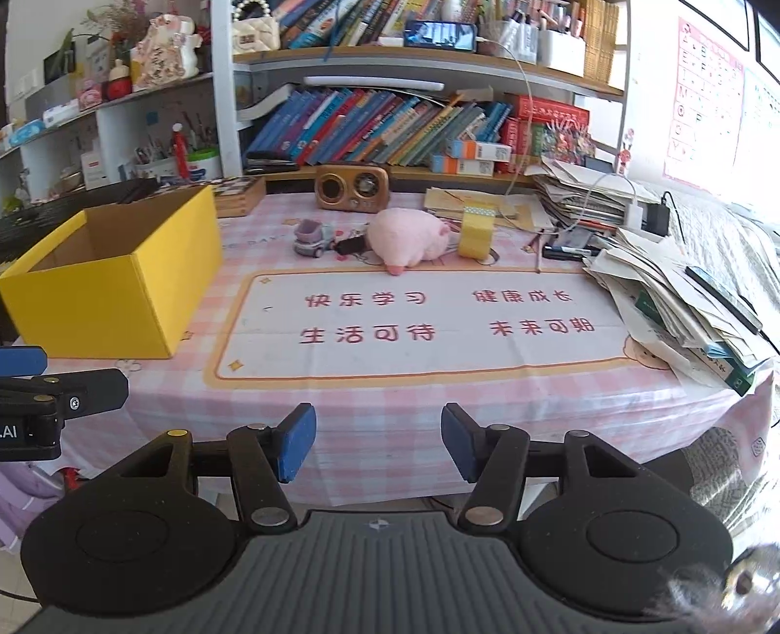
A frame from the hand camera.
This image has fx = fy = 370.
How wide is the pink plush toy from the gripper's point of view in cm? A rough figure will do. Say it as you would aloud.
Ten centimetres
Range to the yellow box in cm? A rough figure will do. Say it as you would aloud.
Twenty-seven centimetres
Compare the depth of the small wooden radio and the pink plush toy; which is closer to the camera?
The pink plush toy
